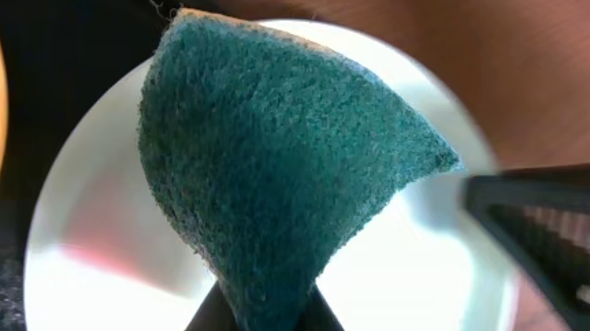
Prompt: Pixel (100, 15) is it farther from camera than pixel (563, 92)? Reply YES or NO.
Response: NO

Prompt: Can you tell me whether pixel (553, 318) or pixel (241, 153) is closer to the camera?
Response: pixel (241, 153)

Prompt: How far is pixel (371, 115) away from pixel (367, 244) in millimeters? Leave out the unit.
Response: 133

